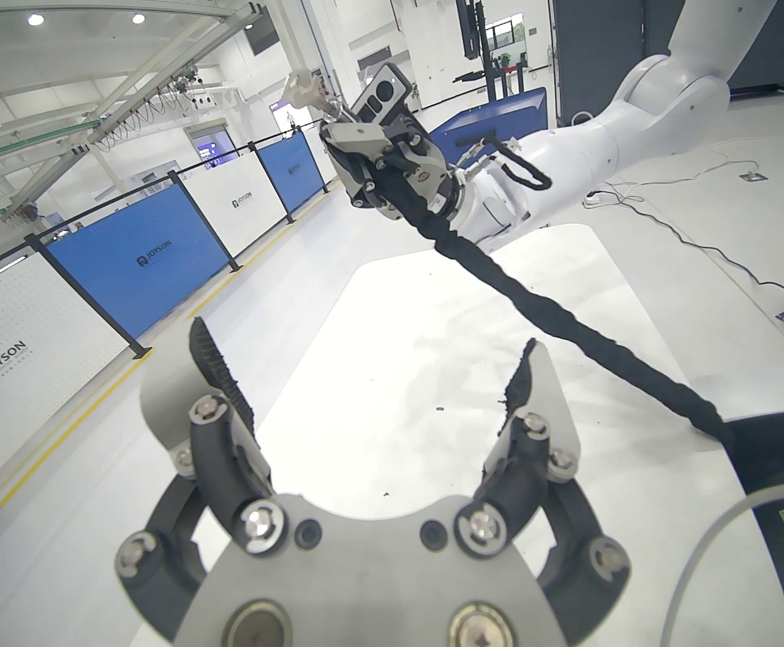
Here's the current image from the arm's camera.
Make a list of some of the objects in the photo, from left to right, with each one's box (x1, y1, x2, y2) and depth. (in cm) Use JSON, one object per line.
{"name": "blue partition panel", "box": [50, 185, 228, 337], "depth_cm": 250.5}
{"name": "white partition panel", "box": [184, 153, 285, 255], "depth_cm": 364.5}
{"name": "blue partition panel", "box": [258, 132, 323, 213], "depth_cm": 439.0}
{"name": "blue box", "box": [430, 88, 548, 166], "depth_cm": 94.0}
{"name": "black monitor", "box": [456, 0, 480, 59], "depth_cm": 163.0}

